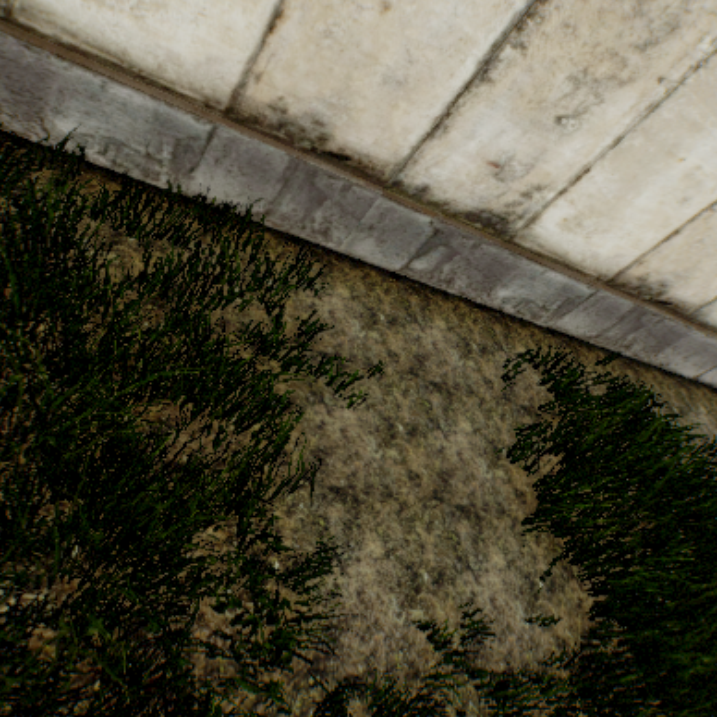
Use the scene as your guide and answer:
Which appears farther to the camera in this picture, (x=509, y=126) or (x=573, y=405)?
(x=573, y=405)

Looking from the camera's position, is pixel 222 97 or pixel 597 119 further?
pixel 597 119

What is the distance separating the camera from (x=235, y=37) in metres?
3.21

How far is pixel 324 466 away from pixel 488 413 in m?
1.76

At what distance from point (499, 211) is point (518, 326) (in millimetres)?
1653

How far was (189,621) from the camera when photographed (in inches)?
105

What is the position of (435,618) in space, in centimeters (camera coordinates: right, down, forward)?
(44, 150, 356)

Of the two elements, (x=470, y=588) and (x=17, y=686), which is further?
(x=470, y=588)

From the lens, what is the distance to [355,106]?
144 inches

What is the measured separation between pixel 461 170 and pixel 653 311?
2.84m

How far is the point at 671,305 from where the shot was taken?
230 inches

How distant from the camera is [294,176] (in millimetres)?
4001

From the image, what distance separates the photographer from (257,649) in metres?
2.74

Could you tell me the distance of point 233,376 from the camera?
3.35 meters

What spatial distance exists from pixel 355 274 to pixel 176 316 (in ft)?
6.07

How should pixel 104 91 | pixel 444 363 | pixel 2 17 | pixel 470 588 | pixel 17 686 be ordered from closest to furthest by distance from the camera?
1. pixel 17 686
2. pixel 2 17
3. pixel 104 91
4. pixel 470 588
5. pixel 444 363

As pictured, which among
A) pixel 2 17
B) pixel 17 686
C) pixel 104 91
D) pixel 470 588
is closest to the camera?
pixel 17 686

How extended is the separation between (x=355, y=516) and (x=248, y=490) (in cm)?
88

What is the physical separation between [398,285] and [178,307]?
228 centimetres

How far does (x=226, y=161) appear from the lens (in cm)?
384

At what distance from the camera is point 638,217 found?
4765 mm

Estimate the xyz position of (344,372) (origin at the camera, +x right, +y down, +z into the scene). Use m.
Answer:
(-0.10, 0.08, 3.84)

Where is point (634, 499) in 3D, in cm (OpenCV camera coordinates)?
(236, 119, 521)
